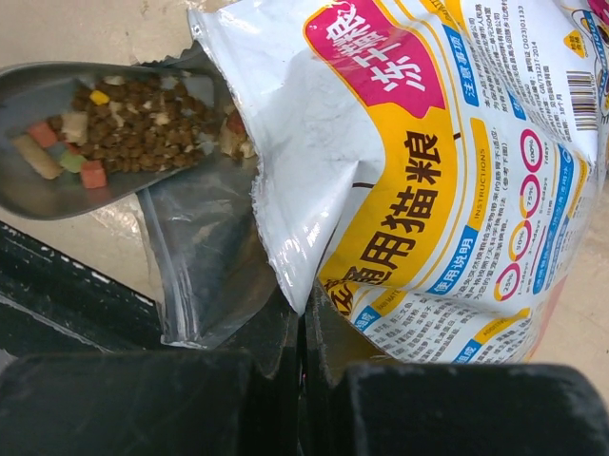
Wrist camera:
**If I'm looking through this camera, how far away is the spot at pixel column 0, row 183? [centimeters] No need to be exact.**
The camera is 19 centimeters from the spot at pixel column 0, row 183.

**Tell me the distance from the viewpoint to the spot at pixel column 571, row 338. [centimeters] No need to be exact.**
It's about 39 centimeters away.

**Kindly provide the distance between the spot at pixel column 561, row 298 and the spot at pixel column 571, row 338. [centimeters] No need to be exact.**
Approximately 4 centimeters.

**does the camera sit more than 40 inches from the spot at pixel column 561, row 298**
nope

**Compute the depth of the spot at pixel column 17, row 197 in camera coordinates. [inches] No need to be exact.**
About 8 inches from the camera.

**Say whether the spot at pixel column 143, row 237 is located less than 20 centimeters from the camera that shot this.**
nope

